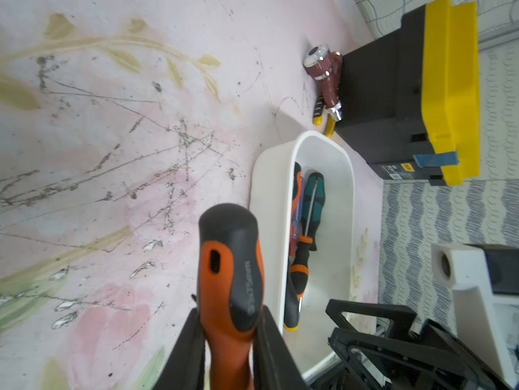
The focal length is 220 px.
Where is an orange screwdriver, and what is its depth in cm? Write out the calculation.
Location: (230, 285)
Edge pixels: (197, 299), (262, 301)
Span in pixels = √((262 - 197)² + (301 - 299)²) = 65 px
Actual span ≈ 2.2 cm
Depth = focal length × actual span / span in pixels = 220 × 2.2 / 65 = 7.4 cm
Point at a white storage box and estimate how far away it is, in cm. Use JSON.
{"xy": [319, 154], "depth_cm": 30.9}
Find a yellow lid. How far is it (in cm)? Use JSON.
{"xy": [451, 109], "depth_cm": 29.9}
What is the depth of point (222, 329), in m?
0.074
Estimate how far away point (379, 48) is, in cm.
37.1
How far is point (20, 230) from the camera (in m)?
0.138
